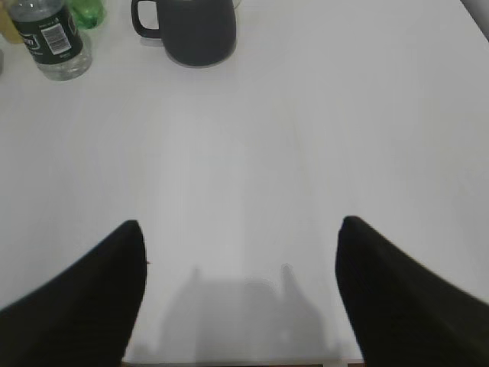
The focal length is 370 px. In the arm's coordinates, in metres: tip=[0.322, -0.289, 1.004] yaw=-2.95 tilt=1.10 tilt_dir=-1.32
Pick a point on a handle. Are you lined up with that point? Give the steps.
Handle: pixel (150, 34)
Where the gripper would land if lowered vertically: (267, 362)
Offset right in the picture ~ -0.114 m
Offset up in the picture ~ 0.337 m
Picture right, in the arm's axes = (cos(yaw), sin(yaw)) = (cos(-2.95), sin(-2.95)) = (-0.982, -0.190)
Picture up, in the arm's axes = (-sin(yaw), cos(yaw)) = (0.190, -0.982)
Move = offset right * picture right + offset up * picture up = -0.114 * (-0.982, -0.190) + 0.337 * (0.190, -0.982) = (0.176, -0.309) m
Target = tip + move = (0.322, -0.289) + (0.176, -0.309) = (0.498, -0.598) m
Distance to move = sqrt(0.176**2 + (-0.309)**2) = 0.356 m
Lined up (within 0.02 m)? 0.356 >= 0.02, so no
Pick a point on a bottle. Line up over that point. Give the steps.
Bottle: pixel (44, 23)
Where the gripper would land if lowered vertically: (267, 362)
Offset right in the picture ~ -0.191 m
Offset up in the picture ~ 0.279 m
Picture right, in the arm's axes = (cos(yaw), sin(yaw)) = (cos(-2.95), sin(-2.95)) = (-0.982, -0.190)
Picture up, in the arm's axes = (-sin(yaw), cos(yaw)) = (0.190, -0.982)
Move = offset right * picture right + offset up * picture up = -0.191 * (-0.982, -0.190) + 0.279 * (0.190, -0.982) = (0.241, -0.238) m
Target = tip + move = (0.322, -0.289) + (0.241, -0.238) = (0.563, -0.527) m
Distance to move = sqrt(0.241**2 + (-0.238)**2) = 0.339 m
Lined up already (within 0.02 m)? 0.339 >= 0.02, so no
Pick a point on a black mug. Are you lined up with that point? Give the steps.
Black mug: pixel (195, 32)
Where the gripper would land if lowered vertically: (267, 362)
Offset right in the picture ~ -0.057 m
Offset up in the picture ~ 0.310 m
Picture right, in the arm's axes = (cos(yaw), sin(yaw)) = (cos(-2.95), sin(-2.95)) = (-0.982, -0.190)
Picture up, in the arm's axes = (-sin(yaw), cos(yaw)) = (0.190, -0.982)
Move = offset right * picture right + offset up * picture up = -0.057 * (-0.982, -0.190) + 0.310 * (0.190, -0.982) = (0.115, -0.294) m
Target = tip + move = (0.322, -0.289) + (0.115, -0.294) = (0.437, -0.583) m
Distance to move = sqrt(0.115**2 + (-0.294)**2) = 0.316 m
Lined up (within 0.02 m)? 0.316 >= 0.02, so no
